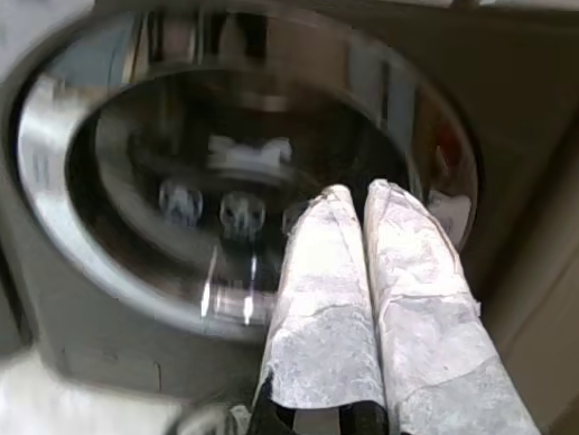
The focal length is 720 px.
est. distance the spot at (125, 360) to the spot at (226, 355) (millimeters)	177
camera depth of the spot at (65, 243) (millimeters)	941
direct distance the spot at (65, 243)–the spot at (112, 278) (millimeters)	80
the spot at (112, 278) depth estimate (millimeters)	980
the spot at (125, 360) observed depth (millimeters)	1182
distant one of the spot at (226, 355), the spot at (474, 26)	spot at (226, 355)
